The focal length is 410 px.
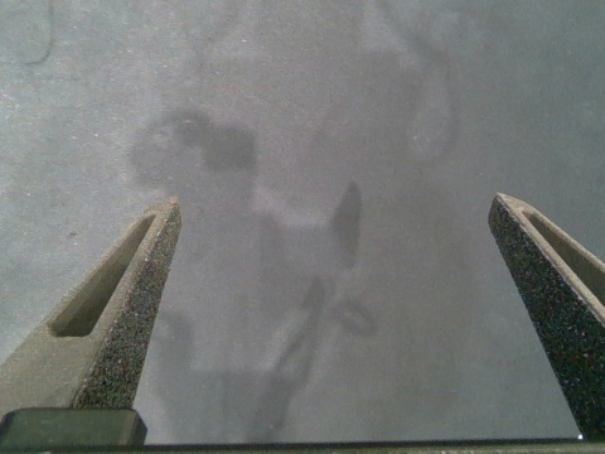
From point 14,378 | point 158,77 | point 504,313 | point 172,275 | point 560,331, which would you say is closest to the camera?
point 14,378

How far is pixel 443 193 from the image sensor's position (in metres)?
0.257

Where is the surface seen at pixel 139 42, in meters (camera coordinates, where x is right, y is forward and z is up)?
(-0.080, 0.200, 0.091)

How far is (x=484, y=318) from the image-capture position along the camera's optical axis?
0.944 feet

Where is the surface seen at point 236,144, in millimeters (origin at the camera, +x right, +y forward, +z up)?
(-36, 221, 45)

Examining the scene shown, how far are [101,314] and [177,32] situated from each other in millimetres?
166

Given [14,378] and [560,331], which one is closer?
[14,378]

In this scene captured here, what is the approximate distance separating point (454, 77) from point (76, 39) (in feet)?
0.668

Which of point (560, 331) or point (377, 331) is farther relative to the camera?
point (377, 331)

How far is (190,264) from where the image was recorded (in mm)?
230

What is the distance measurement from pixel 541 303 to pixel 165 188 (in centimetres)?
18.1

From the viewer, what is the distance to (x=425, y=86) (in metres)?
0.239

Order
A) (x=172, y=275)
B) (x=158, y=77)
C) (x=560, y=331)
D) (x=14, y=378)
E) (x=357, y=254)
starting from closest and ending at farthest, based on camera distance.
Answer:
(x=14, y=378), (x=560, y=331), (x=158, y=77), (x=172, y=275), (x=357, y=254)

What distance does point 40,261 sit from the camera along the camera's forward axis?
0.694 ft

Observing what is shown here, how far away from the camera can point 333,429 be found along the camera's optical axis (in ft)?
0.914

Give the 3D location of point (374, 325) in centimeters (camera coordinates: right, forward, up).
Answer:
(4.7, 26.8, -6.5)

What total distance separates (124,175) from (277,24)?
112 mm

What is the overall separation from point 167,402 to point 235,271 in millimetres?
91

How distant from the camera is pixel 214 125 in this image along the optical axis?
217 mm

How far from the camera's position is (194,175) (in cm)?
22.0

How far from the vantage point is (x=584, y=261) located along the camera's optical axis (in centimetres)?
9.4

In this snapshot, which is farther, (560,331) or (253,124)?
(253,124)

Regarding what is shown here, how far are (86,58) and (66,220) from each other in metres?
0.081
